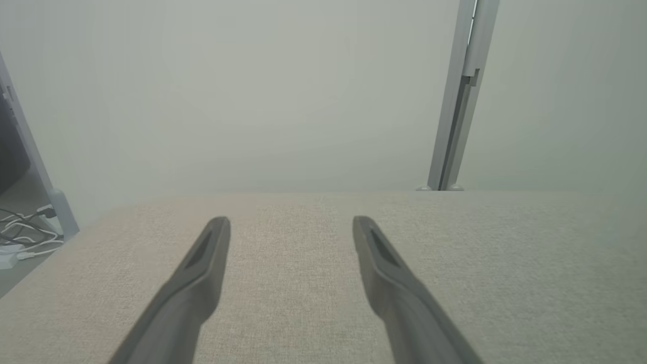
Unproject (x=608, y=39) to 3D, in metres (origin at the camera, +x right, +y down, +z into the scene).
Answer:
(0.550, -0.276, 0.611)

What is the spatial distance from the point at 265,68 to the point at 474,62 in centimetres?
41.2

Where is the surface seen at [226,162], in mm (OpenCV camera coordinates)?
(-221, -44, 687)

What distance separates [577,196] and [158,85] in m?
0.736

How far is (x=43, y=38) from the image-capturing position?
542 mm

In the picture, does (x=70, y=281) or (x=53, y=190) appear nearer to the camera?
(x=70, y=281)

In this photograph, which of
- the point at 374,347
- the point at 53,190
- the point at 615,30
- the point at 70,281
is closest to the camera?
the point at 374,347

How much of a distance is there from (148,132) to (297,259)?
21.19 inches

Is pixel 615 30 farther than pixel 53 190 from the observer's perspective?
No

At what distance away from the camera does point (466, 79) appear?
0.644 metres

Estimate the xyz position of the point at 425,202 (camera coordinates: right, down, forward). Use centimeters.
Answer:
(12.9, 2.7, 40.4)

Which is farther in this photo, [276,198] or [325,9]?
[325,9]

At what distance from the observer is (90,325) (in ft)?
0.736

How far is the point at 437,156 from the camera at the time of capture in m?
0.710

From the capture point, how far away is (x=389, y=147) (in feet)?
2.263

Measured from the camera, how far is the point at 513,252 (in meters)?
0.305

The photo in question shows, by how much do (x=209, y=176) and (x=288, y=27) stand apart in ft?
1.206

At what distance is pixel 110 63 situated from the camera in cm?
57.6

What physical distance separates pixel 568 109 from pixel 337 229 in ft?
2.065

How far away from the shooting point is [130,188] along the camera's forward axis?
71.1 centimetres

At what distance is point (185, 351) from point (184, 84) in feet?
2.108

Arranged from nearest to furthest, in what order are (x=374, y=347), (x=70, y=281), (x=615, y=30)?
(x=374, y=347) < (x=70, y=281) < (x=615, y=30)

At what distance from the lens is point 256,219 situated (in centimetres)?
36.4
